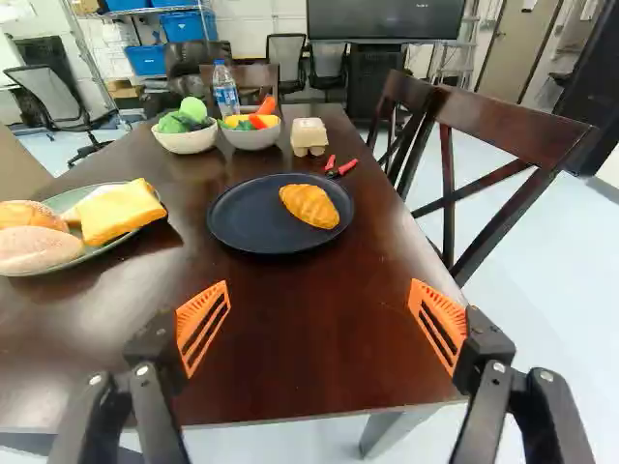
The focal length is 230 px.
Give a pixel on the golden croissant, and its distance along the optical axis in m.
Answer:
[310, 204], 0.380 m

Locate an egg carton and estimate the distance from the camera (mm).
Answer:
(310, 132), 592 mm

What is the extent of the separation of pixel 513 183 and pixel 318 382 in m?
2.41

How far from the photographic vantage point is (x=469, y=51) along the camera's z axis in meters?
3.47

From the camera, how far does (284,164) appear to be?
0.60 m

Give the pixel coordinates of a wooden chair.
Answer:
(498, 179)

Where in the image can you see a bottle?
[224,90]

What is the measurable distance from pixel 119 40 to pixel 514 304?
4.19 metres

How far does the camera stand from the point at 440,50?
340.5 centimetres

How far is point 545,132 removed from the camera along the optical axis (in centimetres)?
39.1

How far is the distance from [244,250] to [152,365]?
0.772ft

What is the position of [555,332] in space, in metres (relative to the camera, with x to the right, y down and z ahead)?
(0.981, 0.379, 0.918)

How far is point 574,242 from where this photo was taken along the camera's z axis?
4.374ft

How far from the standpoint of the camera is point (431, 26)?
2.56m

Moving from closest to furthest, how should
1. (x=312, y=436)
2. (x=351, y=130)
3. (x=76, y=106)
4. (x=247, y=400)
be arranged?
(x=247, y=400) → (x=312, y=436) → (x=351, y=130) → (x=76, y=106)

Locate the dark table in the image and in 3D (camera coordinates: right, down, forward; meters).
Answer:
[290, 377], at (-0.027, 0.132, 0.221)

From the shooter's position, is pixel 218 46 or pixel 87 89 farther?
pixel 87 89

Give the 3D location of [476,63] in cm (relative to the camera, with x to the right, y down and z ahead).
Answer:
(254.2, -285.4, 361.6)

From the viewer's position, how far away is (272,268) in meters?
0.33

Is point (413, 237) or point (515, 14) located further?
point (515, 14)

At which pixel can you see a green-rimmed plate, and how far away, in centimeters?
(100, 250), 31.1 centimeters

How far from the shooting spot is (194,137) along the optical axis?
571mm

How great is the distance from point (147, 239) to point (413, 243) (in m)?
0.43
